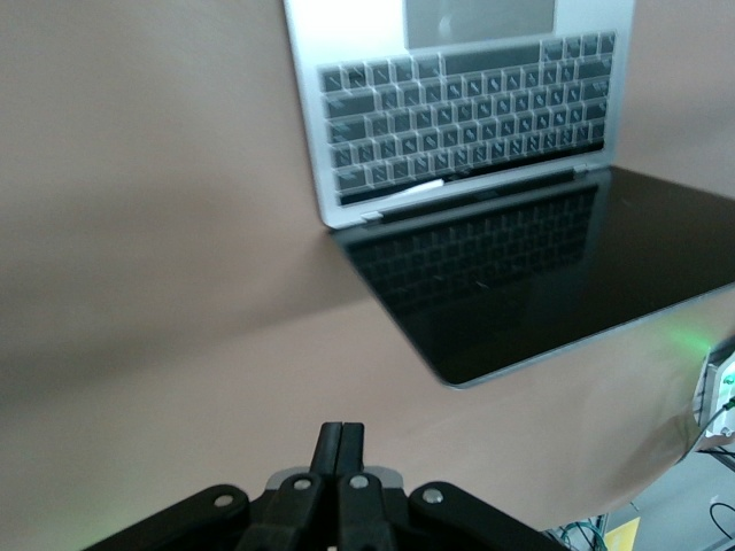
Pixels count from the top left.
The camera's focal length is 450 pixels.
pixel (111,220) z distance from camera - 0.32 m
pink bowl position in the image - Not in the image
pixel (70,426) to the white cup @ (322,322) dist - Not found
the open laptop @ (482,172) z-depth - 0.40 m
